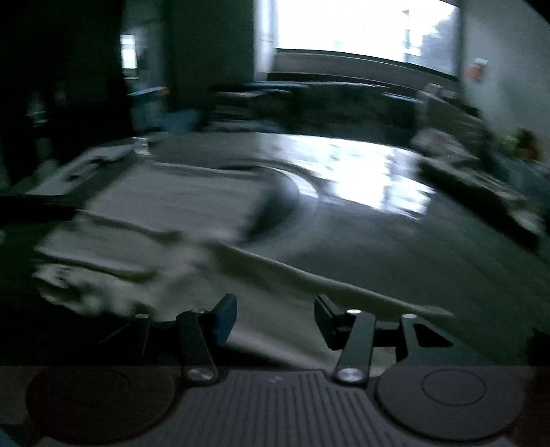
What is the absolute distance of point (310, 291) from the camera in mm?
225

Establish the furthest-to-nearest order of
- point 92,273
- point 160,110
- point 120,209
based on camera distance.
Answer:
1. point 160,110
2. point 120,209
3. point 92,273

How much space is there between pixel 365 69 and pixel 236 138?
2183 mm

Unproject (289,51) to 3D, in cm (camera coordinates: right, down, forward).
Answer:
(13.8, -192.2, 209.1)

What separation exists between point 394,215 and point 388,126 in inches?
63.95

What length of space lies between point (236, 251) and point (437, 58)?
3029mm

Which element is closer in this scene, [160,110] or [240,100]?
[240,100]

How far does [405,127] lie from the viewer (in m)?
1.60

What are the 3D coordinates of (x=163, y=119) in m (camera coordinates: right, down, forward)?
(-0.756, -0.804, 1.453)

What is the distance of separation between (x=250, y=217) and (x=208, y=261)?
92 millimetres

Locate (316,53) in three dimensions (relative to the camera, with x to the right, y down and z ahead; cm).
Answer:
(40.0, -188.2, 204.8)

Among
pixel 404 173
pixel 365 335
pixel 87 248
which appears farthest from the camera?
pixel 404 173

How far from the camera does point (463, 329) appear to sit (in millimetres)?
178

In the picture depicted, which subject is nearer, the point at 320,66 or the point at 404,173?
the point at 404,173

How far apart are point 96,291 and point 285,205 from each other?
257 millimetres

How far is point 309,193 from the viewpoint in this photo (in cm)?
37.1

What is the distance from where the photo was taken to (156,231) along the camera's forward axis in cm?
28.5

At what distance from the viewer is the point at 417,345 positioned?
0.07 m

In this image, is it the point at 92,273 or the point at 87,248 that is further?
the point at 87,248

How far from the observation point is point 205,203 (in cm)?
34.9

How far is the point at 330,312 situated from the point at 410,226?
0.867ft

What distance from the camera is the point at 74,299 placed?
19.3cm

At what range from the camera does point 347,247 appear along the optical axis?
0.896 ft
